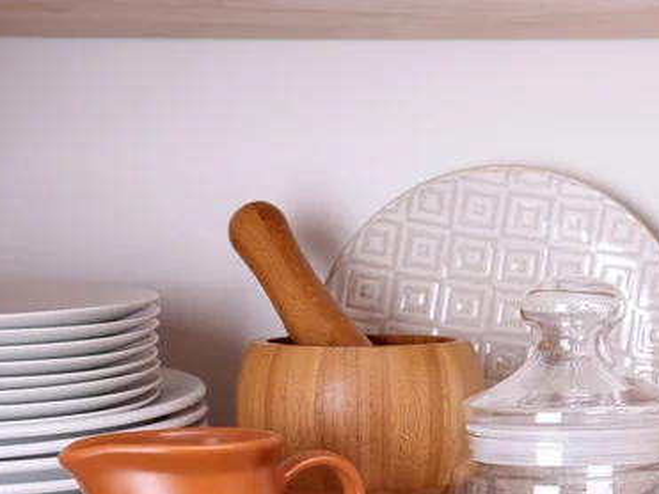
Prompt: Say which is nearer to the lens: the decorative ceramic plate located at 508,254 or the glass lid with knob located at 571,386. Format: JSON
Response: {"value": "glass lid with knob"}

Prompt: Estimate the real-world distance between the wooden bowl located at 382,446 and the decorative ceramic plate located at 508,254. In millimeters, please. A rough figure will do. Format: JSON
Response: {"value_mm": 181}

